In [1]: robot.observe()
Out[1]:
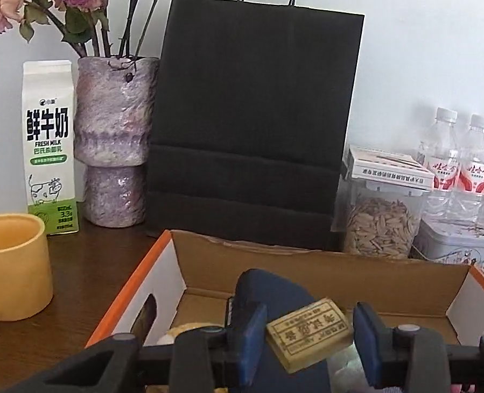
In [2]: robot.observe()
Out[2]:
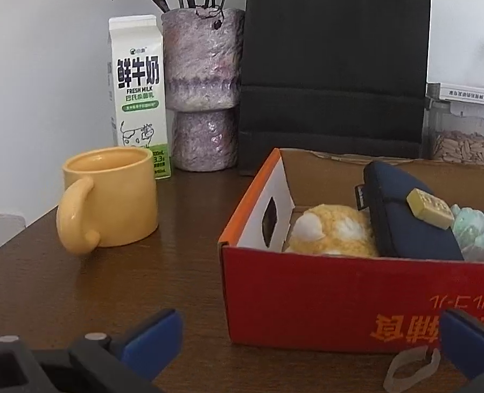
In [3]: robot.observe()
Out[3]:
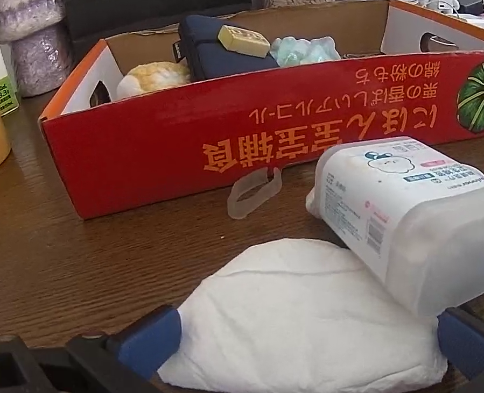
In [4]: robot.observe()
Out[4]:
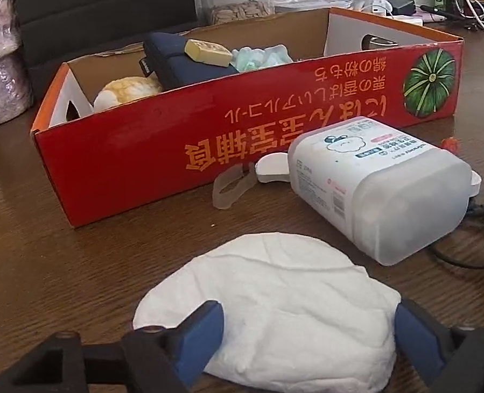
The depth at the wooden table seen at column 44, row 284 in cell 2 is 31.4 centimetres.
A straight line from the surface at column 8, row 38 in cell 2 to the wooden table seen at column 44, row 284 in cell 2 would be 68.1 centimetres long.
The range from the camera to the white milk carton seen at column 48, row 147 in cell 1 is 48.9 centimetres.
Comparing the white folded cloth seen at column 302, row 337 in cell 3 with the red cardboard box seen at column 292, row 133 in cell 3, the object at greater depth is the red cardboard box.
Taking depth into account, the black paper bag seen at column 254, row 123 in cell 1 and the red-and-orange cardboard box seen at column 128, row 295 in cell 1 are 29.3 centimetres apart.
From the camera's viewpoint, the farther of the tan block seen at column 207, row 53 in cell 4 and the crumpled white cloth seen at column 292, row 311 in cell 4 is the tan block.
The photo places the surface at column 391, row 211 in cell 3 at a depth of 13.5 centimetres.
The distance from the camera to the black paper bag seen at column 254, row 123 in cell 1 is 50.7 centimetres.
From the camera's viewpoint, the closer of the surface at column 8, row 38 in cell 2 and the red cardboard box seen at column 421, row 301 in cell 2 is the red cardboard box seen at column 421, row 301 in cell 2.
